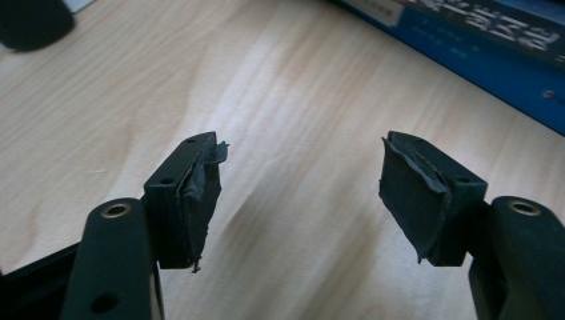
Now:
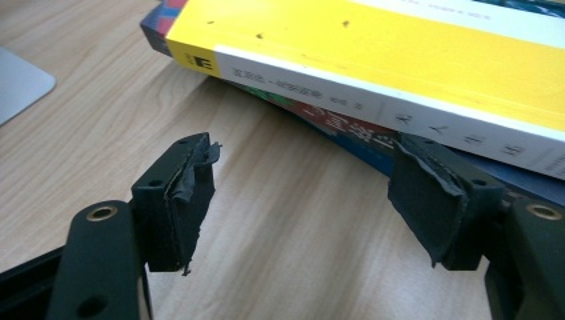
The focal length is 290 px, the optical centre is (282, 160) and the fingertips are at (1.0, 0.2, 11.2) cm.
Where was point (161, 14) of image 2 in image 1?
out of view
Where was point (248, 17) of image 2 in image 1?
out of view
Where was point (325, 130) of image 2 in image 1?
[383, 20]
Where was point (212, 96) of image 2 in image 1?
out of view
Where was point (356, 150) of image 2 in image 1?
[415, 41]
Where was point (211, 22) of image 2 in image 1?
out of view
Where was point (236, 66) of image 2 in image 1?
out of view
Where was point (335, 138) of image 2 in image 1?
[394, 30]
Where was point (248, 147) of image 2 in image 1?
[305, 41]
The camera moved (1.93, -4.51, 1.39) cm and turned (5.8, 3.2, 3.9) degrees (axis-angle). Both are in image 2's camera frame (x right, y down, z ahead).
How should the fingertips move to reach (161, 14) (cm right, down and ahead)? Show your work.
Same point in image 1: out of view, so can't triangulate
Estimated depth ≈ 13.8 cm
Right of the camera = (x - centre x) × depth / focal length = (161 - 282) × 13.8 / 290 = -5.8 cm
Down from the camera = (y - centre y) × depth / focal length = (14 - 160) × 13.8 / 290 = -6.9 cm
From the fingertips = (right, down, depth) - fingertips = (-5.8, -6.9, 13.8) - (1.0, 0.2, 11.2) = (-6.8, -7.1, 2.6) cm
Between the fingers? no
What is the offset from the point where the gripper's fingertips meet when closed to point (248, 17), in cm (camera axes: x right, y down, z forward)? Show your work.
Same point in image 1: out of view, so can't triangulate
Estimated depth ≈ 12.3 cm
Right of the camera = (x - centre x) × depth / focal length = (248 - 282) × 12.3 / 290 = -1.4 cm
Down from the camera = (y - centre y) × depth / focal length = (17 - 160) × 12.3 / 290 = -6.1 cm
From the fingertips = (right, down, depth) - fingertips = (-1.4, -6.1, 12.3) - (1.0, 0.2, 11.2) = (-2.4, -6.3, 1.1) cm
Between the fingers? no
